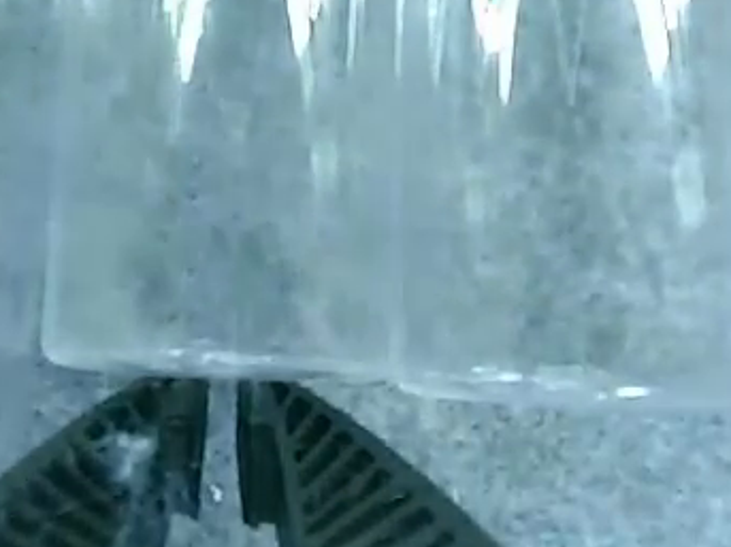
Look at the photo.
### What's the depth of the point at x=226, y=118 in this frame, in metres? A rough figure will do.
~0.14 metres.

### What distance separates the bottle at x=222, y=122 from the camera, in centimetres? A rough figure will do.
~14 centimetres.

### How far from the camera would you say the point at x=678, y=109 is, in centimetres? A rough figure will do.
~15 centimetres.

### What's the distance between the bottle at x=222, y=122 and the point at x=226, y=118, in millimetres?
~1 millimetre.

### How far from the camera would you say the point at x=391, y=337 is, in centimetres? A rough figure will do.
~14 centimetres.

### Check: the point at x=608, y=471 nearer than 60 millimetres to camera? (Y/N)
N.

